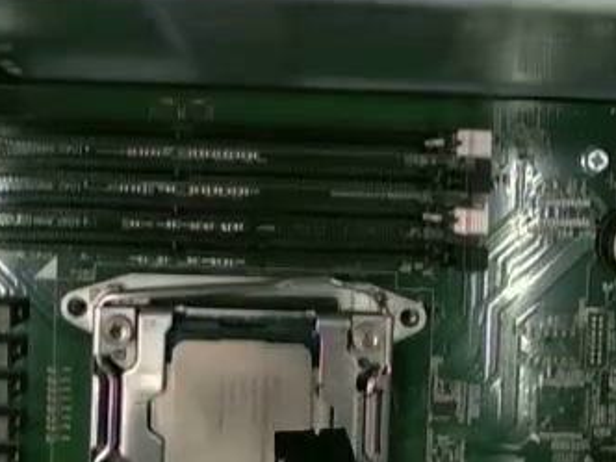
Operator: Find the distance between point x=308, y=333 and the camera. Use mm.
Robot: 207 mm
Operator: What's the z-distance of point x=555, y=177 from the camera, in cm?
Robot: 21.4 cm
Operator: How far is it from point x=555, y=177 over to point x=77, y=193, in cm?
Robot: 13.6 cm
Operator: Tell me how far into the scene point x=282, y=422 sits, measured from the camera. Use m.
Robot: 0.205 m
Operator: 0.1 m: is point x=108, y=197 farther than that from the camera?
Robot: yes
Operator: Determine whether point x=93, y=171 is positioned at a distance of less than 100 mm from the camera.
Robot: no
